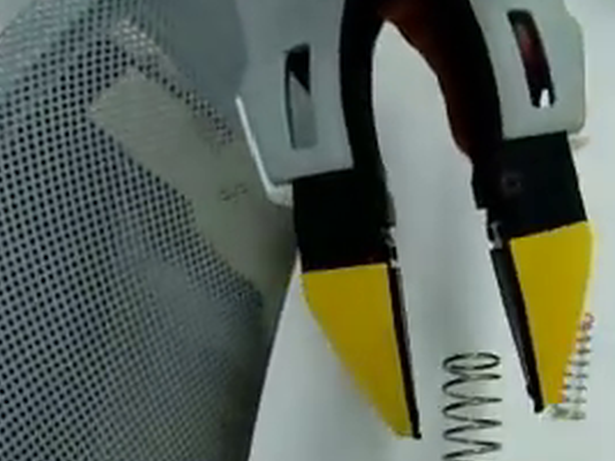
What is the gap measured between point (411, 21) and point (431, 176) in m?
0.14

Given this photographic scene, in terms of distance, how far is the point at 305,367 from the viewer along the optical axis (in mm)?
232

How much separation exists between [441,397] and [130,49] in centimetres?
21.6

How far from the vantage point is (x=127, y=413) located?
218 mm

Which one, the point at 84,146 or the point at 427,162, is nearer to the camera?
the point at 84,146

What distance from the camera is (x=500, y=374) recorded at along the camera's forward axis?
0.21 meters

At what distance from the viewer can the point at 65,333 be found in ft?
0.63

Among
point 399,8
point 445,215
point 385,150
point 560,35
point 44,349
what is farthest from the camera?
point 385,150

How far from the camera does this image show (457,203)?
0.844 ft

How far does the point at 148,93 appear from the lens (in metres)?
0.22

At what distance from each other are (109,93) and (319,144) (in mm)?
139

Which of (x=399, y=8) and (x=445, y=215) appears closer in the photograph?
(x=399, y=8)

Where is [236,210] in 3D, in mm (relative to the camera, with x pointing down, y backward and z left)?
(-12, -291, 43)

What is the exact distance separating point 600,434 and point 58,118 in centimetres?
27.9

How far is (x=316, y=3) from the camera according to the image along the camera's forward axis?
0.11 meters

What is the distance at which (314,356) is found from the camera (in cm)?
23.4

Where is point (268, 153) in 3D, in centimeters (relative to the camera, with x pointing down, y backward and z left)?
(-1.8, -11.3, 1.0)

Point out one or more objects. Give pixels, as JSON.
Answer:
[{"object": "thin silver coil spring", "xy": [477, 427]}]
